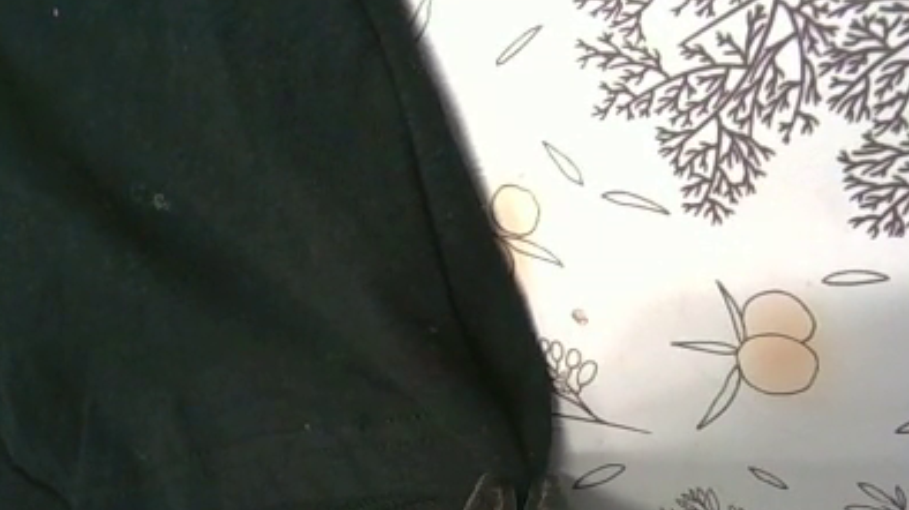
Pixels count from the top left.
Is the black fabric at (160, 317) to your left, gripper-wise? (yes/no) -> Yes.
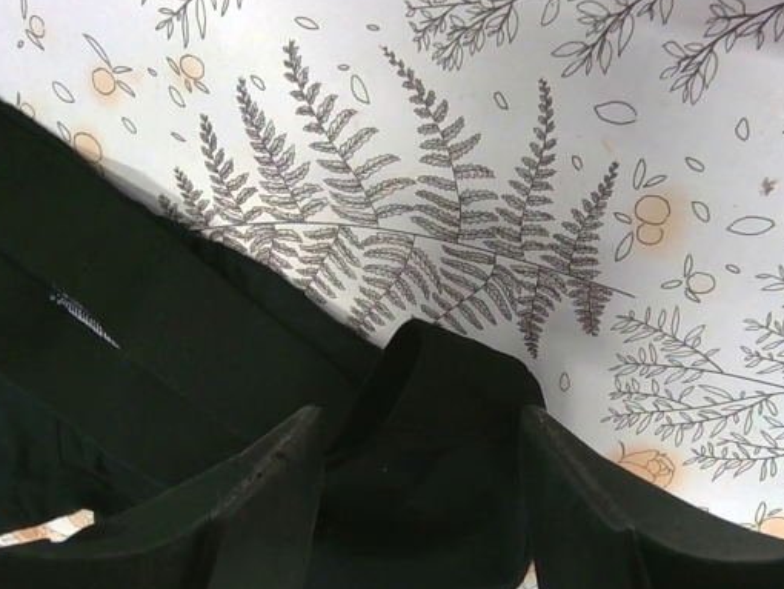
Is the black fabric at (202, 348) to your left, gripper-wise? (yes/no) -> Yes.
